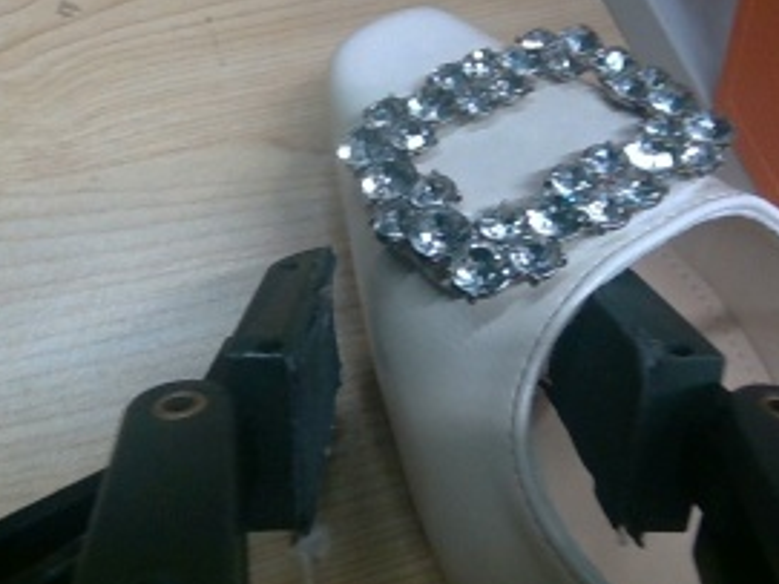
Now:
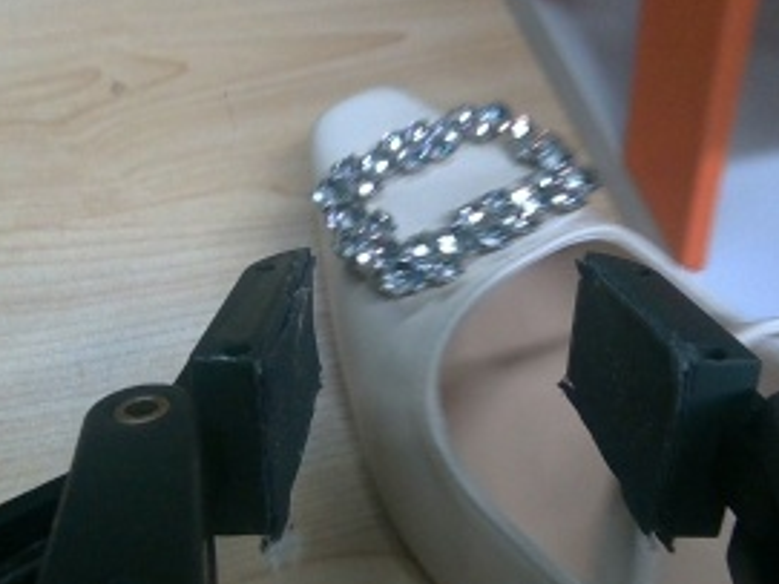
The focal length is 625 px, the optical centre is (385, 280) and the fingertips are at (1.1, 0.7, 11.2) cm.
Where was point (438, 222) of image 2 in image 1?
[521, 190]
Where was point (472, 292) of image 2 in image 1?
[580, 285]
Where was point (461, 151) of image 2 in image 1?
[538, 91]
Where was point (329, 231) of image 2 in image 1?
[362, 201]
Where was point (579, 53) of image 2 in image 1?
out of view
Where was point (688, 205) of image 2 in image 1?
out of view
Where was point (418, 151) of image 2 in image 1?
[481, 90]
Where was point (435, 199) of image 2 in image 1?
[511, 157]
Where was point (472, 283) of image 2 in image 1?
[578, 274]
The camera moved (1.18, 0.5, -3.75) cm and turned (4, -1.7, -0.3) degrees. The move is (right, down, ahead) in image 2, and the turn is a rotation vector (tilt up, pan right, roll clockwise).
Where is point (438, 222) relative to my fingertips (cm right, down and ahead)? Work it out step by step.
Same point in image 1: (521, 190)
Lens distortion: small
With the camera's turn undone = (521, 190) rotated by (-4, 1.7, 0.3) degrees = (540, 234)
Parallax in x = 540 - 438 = 102 px
Pixels from centre = 540 - 385 = 155 px
Depth = (focal length * move right - pixels from centre * move ahead) / parallax = (625 * 1.18 - 155 * (-3.75)) / 102 = (737.5 - (-581.25)) / 102 = 1318.75 / 102 = 12.9 cm
Right of the camera = (x - centre x) * depth / focal length = (438 - 385) * 12.9 / 625 = 1.1 cm
Down from the camera = (y - centre y) * depth / focal length = (222 - 280) * 12.9 / 625 = -1.2 cm
Offset = (right, down, depth) - fingertips = (1.1, -1.2, 12.9) - (1.1, 0.7, 11.2) = (0.0, -1.9, 1.7) cm
Is that point where the fingertips would close? no
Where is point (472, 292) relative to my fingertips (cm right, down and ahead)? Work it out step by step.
Same point in image 1: (580, 285)
Lens distortion: small
With the camera's turn undone = (580, 285) rotated by (-4, 1.7, 0.3) degrees = (601, 330)
Parallax in x = 601 - 472 = 129 px
Pixels from centre = 601 - 385 = 216 px
Depth = (focal length * move right - pixels from centre * move ahead) / parallax = (625 * 1.18 - 216 * (-3.75)) / 129 = (737.5 - (-810)) / 129 = 1547.5 / 129 = 12.0 cm
Right of the camera = (x - centre x) * depth / focal length = (472 - 385) * 12.0 / 625 = 1.7 cm
Down from the camera = (y - centre y) * depth / focal length = (292 - 280) * 12.0 / 625 = 0.2 cm
Offset = (right, down, depth) - fingertips = (1.7, 0.2, 12.0) - (1.1, 0.7, 11.2) = (0.6, -0.5, 0.8) cm
Is that point where the fingertips would close? maybe
